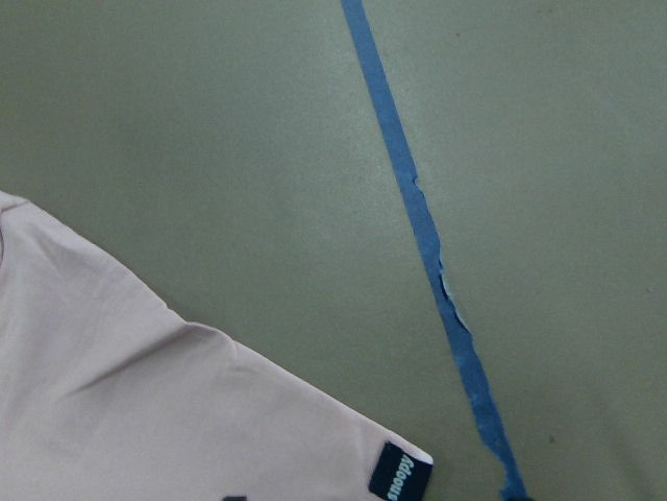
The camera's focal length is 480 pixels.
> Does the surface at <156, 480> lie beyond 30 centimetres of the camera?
No.
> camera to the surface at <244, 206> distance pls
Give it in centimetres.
22.3
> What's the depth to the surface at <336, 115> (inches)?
9.2
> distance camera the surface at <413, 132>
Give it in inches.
8.9
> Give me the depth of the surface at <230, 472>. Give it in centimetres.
19.2
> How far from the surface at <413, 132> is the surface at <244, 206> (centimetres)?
8.6
